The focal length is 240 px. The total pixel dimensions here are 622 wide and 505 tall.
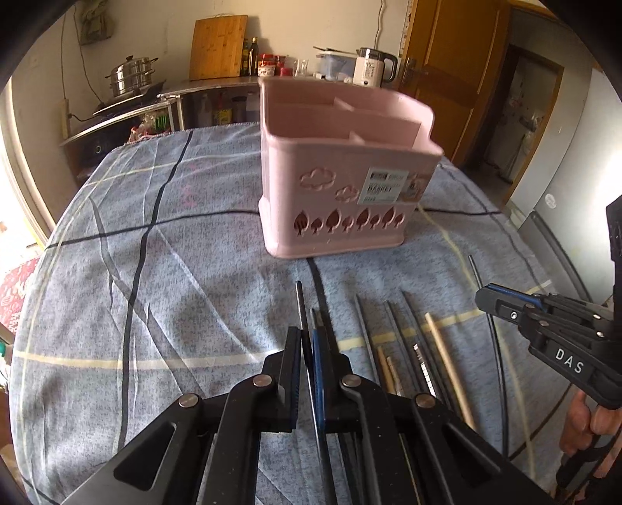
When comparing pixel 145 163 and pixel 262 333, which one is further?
pixel 145 163

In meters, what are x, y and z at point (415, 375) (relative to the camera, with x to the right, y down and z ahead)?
(0.081, 0.078, 0.156)

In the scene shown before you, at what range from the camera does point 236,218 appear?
23.5 centimetres

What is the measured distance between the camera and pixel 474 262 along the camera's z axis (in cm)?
23.4

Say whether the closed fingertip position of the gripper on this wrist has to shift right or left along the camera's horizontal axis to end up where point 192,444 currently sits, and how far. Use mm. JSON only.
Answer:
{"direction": "left", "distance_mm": 36}

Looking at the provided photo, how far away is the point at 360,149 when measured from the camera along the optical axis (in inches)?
5.66

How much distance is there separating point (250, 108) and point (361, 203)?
1369mm

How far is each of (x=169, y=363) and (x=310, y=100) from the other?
24.8cm

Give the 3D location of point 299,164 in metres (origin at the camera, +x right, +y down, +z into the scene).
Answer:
(-0.006, -0.070, 0.146)

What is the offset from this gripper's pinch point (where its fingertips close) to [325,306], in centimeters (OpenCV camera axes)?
(1.3, -0.8, 5.5)

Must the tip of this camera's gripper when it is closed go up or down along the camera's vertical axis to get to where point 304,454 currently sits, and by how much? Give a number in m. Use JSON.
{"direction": "down", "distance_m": 0.080}

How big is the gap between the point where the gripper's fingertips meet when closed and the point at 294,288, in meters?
0.066

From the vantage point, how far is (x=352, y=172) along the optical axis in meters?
0.160

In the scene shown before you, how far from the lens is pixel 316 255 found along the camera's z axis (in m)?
0.215

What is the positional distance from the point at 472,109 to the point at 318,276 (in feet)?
5.971

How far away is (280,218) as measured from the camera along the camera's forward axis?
18.6 cm

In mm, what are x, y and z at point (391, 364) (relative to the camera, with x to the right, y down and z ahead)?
(62, 68, 161)

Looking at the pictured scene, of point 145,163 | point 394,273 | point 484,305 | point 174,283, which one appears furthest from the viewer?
point 145,163

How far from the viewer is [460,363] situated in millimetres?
162

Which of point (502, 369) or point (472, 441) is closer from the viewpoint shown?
point (472, 441)

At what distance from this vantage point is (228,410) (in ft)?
0.209

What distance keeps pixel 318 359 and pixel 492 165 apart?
3818 millimetres

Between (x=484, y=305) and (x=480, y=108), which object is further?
(x=480, y=108)

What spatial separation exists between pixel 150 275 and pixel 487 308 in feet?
0.921

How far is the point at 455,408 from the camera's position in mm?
139

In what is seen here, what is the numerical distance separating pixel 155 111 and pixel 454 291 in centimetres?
133.1

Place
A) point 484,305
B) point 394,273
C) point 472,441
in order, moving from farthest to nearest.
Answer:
point 394,273, point 484,305, point 472,441
